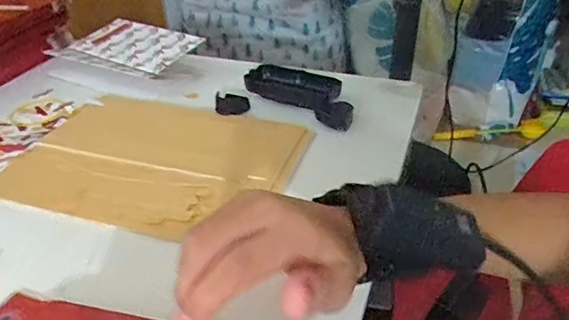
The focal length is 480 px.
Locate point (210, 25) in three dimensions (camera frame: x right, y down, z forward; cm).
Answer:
(-21.6, -39.8, 141.9)

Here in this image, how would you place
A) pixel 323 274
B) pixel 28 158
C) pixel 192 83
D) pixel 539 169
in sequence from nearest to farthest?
pixel 323 274 < pixel 28 158 < pixel 192 83 < pixel 539 169

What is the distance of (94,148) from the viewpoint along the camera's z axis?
469mm

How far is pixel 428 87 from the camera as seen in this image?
1.45m

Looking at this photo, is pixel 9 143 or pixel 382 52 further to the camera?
pixel 382 52

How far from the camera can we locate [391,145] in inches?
19.75

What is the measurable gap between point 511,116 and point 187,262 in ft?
5.08

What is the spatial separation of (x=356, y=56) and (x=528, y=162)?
0.59 metres

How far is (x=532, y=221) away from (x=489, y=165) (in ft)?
3.94

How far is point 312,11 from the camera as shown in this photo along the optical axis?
135.1cm

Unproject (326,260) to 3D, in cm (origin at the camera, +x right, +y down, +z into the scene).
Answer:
(2.0, 4.8, 22.9)

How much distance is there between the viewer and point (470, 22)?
1.24 m

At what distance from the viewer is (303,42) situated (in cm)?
137.8

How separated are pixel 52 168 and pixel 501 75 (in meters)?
1.31

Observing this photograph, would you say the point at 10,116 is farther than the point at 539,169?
No

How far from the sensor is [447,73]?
1402mm

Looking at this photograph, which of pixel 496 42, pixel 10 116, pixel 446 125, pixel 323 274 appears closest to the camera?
pixel 323 274

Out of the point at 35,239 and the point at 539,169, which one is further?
the point at 539,169

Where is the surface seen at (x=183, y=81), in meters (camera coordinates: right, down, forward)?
(-0.123, -0.096, 0.588)

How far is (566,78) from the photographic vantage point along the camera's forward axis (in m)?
1.54

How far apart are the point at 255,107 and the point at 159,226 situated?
213 mm

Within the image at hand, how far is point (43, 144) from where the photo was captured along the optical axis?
48.8 centimetres

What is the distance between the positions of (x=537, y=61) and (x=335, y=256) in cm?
153.4
